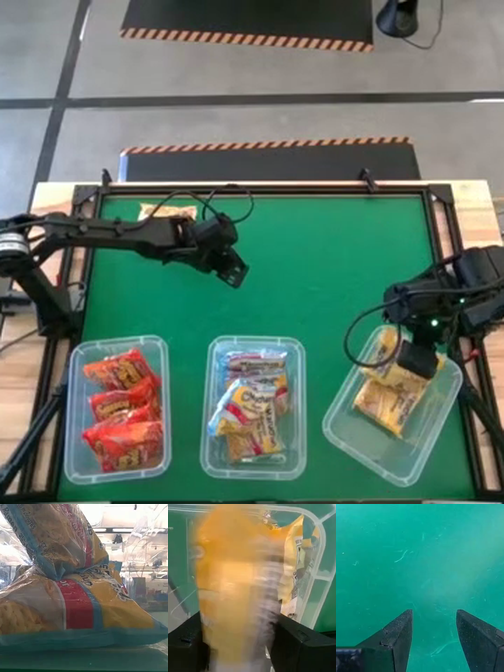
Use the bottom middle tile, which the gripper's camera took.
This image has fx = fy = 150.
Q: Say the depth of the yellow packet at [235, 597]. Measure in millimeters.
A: 66 mm
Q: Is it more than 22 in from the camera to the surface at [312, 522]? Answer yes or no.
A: no
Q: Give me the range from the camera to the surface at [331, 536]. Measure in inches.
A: 9.3 in
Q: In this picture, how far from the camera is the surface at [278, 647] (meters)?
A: 0.084 m
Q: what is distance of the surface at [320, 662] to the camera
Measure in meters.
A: 0.055 m
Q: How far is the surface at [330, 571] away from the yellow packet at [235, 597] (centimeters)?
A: 22.8 cm
